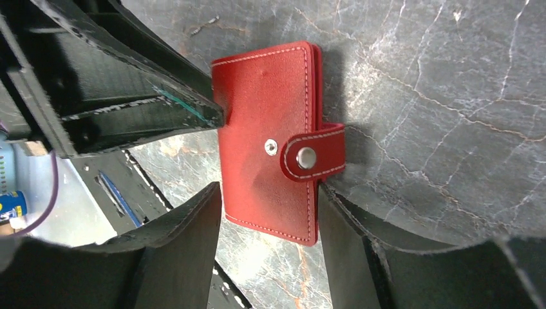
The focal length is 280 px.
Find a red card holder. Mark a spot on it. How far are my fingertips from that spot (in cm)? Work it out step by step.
Where the fingertips would meet: pixel (268, 186), depth ~ 15.0 cm
Red card holder: pixel (287, 145), depth ~ 12.9 cm
Forward = object depth - fingertip depth = 12.9 - 15.0 = -2.1 cm
Right of the fingertips ~ 0.9 cm
Down from the fingertips ~ -2.2 cm
Straight-line distance = sqrt(forward**2 + right**2 + down**2) = sqrt((-2.1)**2 + 0.9**2 + (-2.2)**2) = 3.2 cm
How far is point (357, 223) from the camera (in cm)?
9.0
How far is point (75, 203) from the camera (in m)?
0.434
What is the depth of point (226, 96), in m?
0.167
